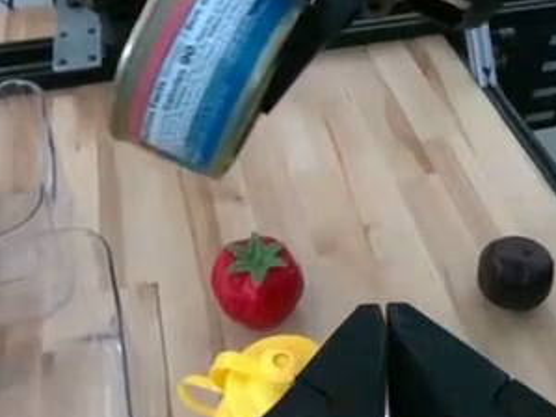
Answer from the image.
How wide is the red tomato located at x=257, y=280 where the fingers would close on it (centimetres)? 6.1 cm
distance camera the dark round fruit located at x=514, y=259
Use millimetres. 445 mm
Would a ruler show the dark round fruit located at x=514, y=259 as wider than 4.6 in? No
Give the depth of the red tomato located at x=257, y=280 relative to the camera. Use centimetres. 41.4 cm
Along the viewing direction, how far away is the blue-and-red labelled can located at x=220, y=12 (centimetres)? 20.3 cm
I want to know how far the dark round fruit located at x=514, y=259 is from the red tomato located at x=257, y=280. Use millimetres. 189 mm
